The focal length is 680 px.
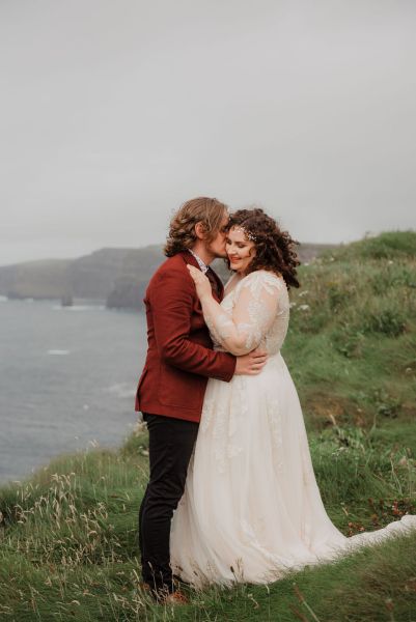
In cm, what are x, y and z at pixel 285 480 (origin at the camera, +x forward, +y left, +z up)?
(505, -58, -126)

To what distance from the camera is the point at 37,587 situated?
4.88m

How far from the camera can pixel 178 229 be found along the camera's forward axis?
4.86 metres

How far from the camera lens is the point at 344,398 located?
9922 mm

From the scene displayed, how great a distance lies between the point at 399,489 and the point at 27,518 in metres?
3.42

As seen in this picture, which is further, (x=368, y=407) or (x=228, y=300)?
(x=368, y=407)

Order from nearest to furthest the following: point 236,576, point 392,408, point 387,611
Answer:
point 387,611
point 236,576
point 392,408

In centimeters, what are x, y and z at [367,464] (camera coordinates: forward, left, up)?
(645, -152, -147)

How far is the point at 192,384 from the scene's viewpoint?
478 cm

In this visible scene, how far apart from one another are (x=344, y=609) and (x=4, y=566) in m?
2.87

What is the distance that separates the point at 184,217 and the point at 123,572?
271 cm

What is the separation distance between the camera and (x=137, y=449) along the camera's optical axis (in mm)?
10820

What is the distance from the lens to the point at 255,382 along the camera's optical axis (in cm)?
491

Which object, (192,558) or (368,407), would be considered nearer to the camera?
(192,558)

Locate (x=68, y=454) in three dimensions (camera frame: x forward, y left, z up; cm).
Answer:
(1141, 234, -242)

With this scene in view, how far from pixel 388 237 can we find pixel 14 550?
1512cm

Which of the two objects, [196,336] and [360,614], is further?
[196,336]

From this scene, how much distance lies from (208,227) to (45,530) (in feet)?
10.7

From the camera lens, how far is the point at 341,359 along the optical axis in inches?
450

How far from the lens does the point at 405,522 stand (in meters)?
4.74

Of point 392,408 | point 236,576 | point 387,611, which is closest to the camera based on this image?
point 387,611

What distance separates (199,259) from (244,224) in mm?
411

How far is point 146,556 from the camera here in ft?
15.5
